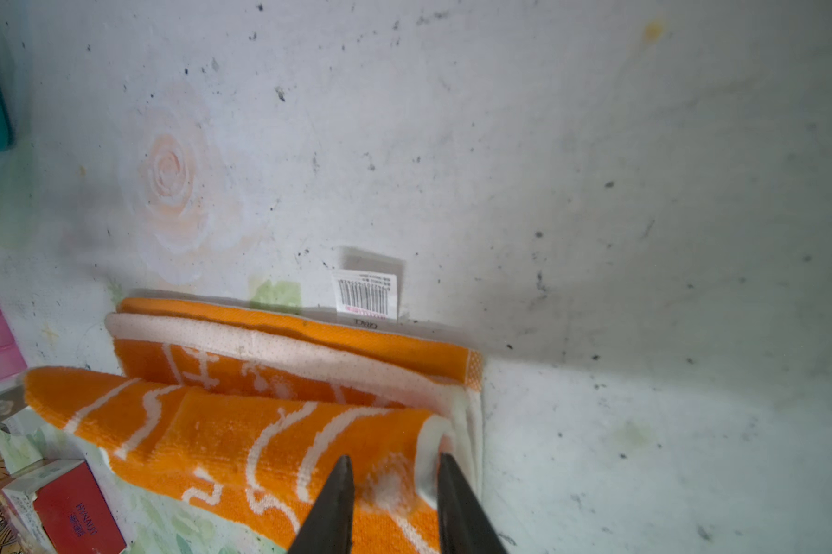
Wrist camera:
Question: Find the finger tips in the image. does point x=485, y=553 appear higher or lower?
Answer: Lower.

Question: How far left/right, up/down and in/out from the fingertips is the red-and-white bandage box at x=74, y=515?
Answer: Left 31.8 cm, down 23.5 cm, forward 12.5 cm.

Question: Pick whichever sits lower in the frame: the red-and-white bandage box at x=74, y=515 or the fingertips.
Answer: The red-and-white bandage box at x=74, y=515.

